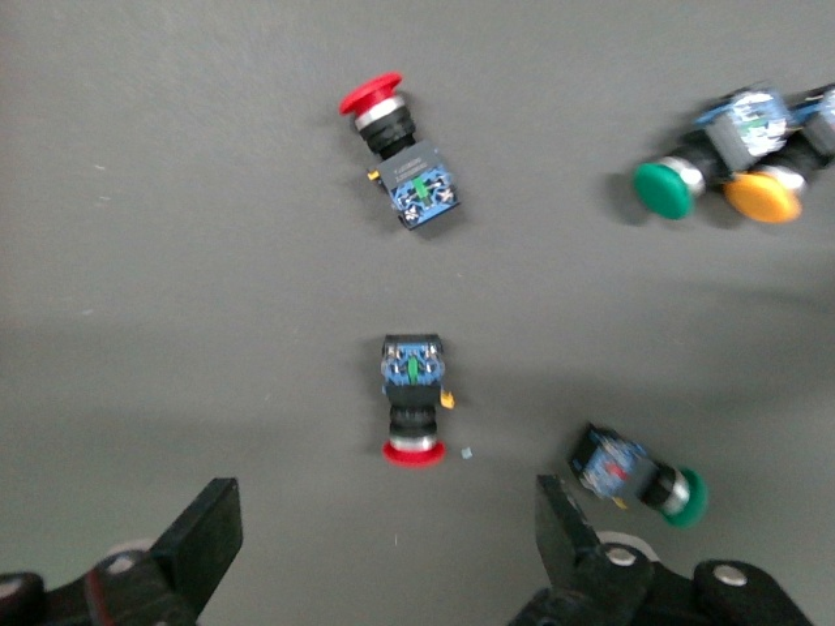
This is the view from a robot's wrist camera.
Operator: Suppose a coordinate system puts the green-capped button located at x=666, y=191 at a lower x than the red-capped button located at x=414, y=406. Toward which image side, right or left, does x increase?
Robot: left
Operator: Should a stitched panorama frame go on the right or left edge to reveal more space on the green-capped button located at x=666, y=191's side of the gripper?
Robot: right
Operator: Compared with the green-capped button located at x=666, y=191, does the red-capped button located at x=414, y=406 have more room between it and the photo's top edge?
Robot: yes
